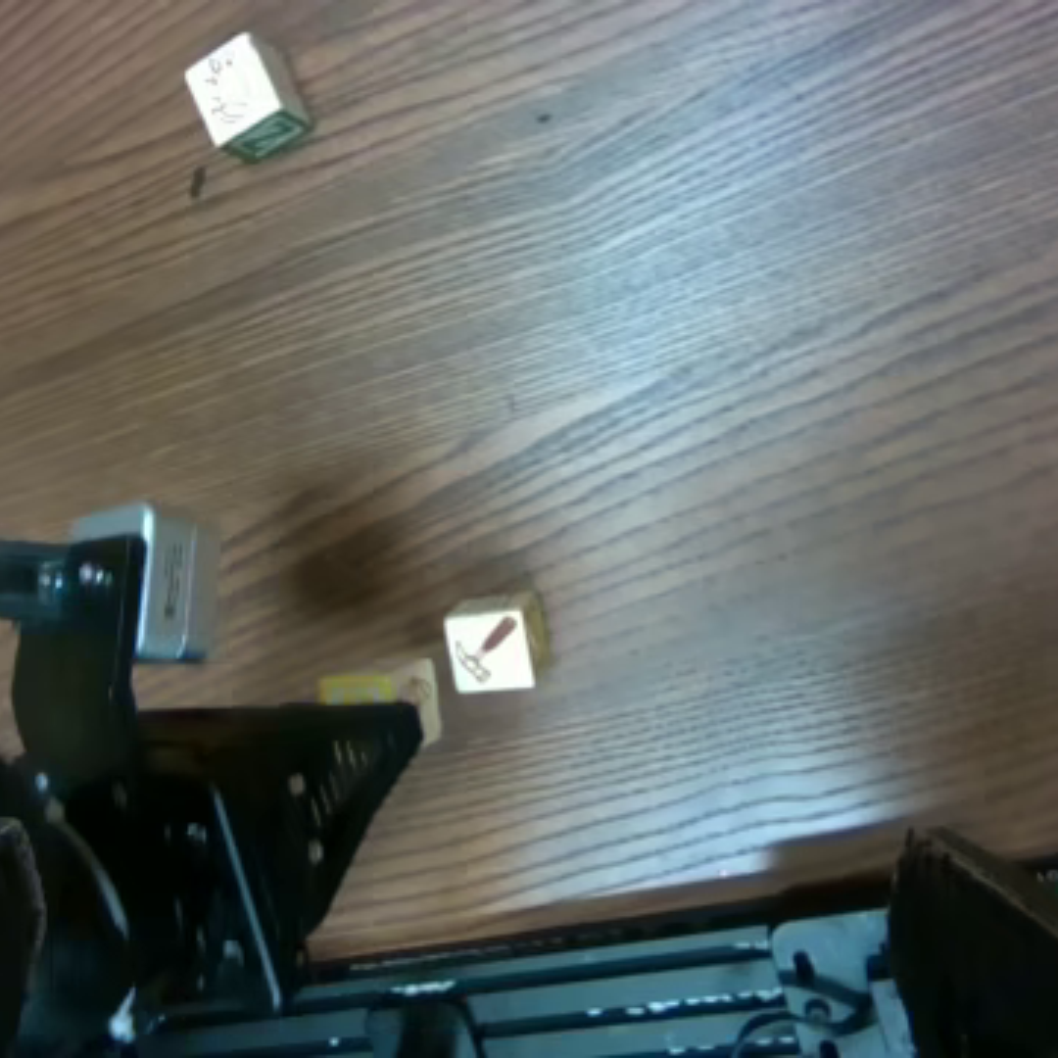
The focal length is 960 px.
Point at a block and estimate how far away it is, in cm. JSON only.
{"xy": [254, 116], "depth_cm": 34.6}
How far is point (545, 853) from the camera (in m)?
0.392
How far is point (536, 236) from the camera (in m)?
0.354
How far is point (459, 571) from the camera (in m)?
0.383
